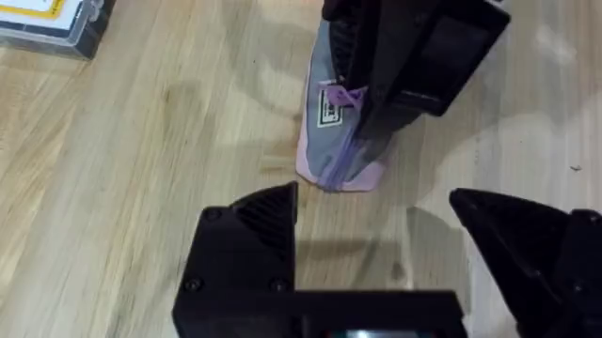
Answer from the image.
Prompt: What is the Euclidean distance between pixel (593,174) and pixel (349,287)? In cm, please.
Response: 23.1cm

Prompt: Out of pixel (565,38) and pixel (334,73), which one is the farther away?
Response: Pixel (565,38)

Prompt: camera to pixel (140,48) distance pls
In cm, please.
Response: 33.8cm

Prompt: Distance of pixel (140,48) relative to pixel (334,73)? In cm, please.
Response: 21.0cm

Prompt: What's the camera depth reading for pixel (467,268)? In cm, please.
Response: 27.7cm

